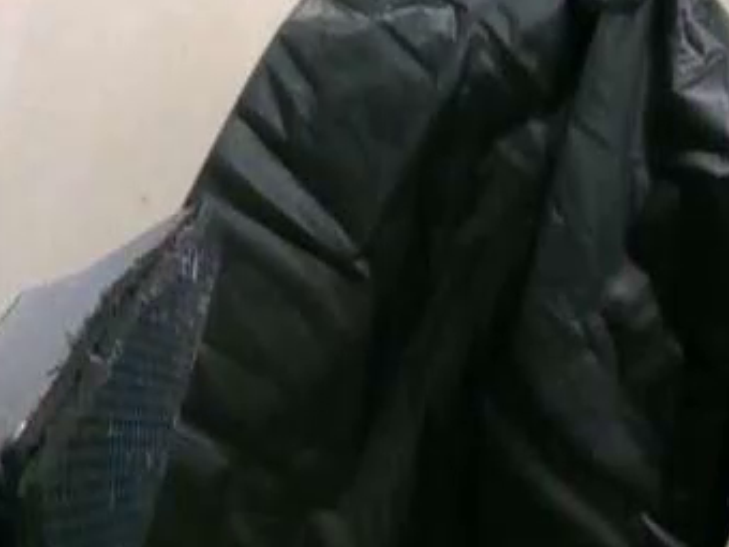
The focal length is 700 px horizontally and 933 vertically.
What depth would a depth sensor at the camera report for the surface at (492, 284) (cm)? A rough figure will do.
Approx. 39 cm.
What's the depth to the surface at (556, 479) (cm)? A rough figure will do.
Approx. 33 cm.
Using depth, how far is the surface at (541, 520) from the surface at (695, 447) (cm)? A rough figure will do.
Approx. 8 cm.
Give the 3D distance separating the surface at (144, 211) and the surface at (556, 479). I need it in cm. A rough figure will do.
Approx. 34 cm.
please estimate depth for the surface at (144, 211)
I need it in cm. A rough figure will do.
Approx. 53 cm.
